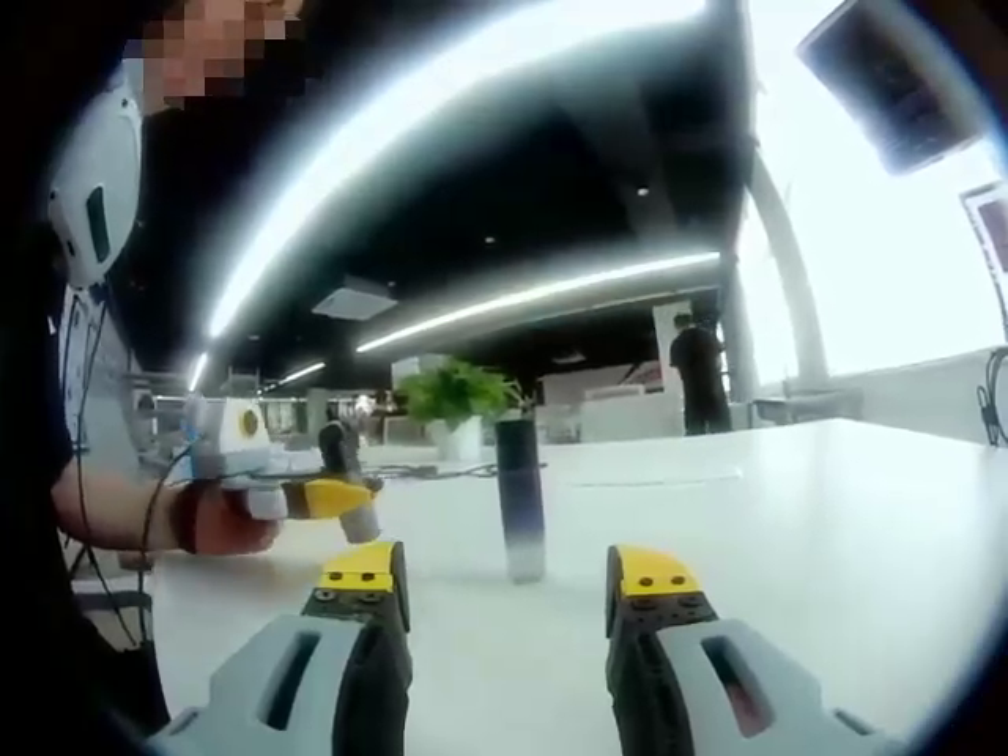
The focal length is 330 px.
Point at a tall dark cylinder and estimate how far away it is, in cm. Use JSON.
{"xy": [520, 484], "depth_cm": 22.2}
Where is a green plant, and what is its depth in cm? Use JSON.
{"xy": [452, 392], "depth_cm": 94.1}
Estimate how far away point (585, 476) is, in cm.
59.4
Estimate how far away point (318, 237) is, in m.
2.382
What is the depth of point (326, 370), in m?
4.701
